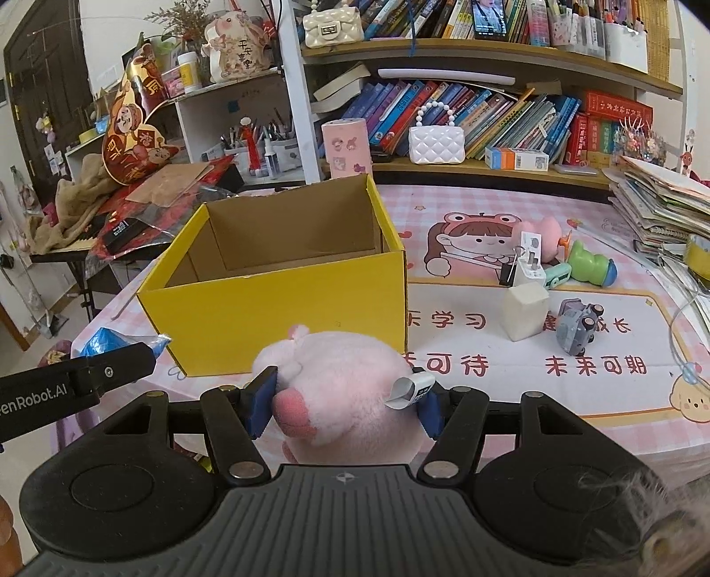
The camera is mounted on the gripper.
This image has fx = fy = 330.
Now determine: point (244,66) or point (132,271), which is farther from the camera?
point (132,271)
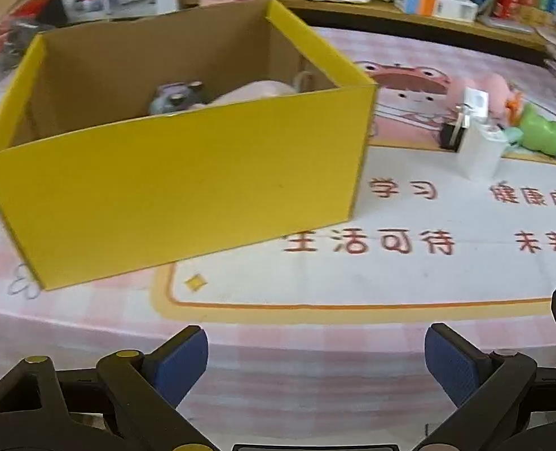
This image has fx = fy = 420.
Now determine: point (357,415) or point (68,200), which is farther from the camera?
point (357,415)
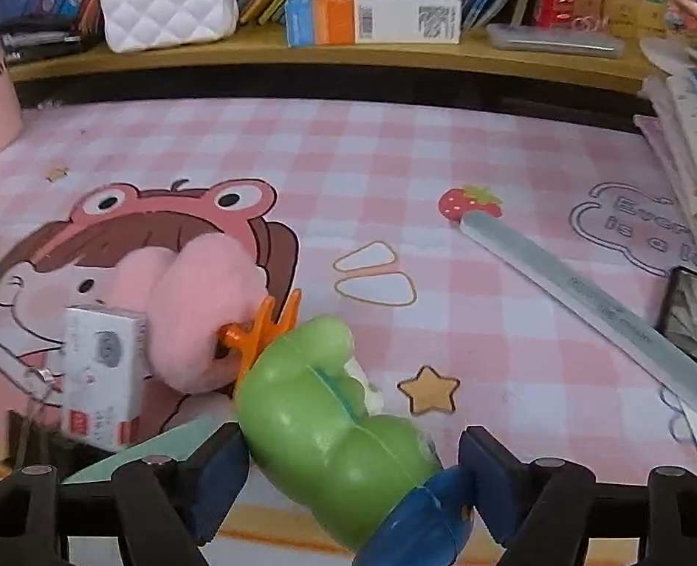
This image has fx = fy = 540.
Now determine: point (240,188) or point (354,302), which is farther from the camera?
point (240,188)
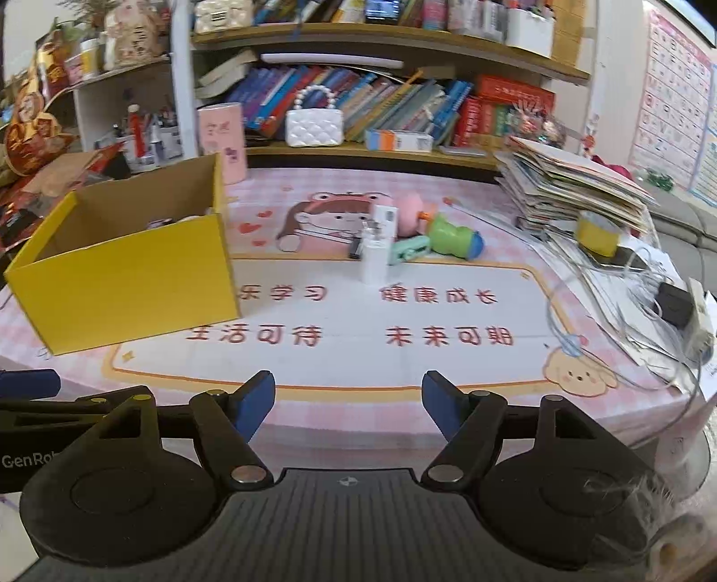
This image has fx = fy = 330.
Now determine: point (302,76) or point (296,205), which is farther from the camera?
point (302,76)
